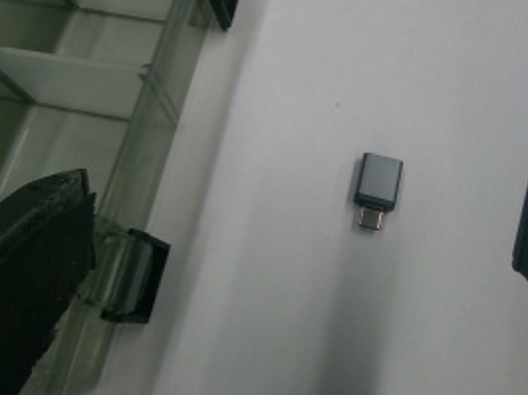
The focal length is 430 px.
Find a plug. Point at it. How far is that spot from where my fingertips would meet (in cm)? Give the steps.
Where the fingertips would meet: pixel (302, 185), depth ~ 11.4 cm
Plug: pixel (376, 195), depth ~ 15.2 cm
Forward = object depth - fingertip depth = 15.2 - 11.4 = 3.8 cm
Right of the fingertips ~ 2.9 cm
Down from the fingertips ~ 0.6 cm
Distance = sqrt(forward**2 + right**2 + down**2) = sqrt(3.8**2 + 2.9**2 + 0.6**2) = 4.8 cm
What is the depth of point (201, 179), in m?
0.17
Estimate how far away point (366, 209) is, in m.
0.15
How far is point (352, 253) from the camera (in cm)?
15.3
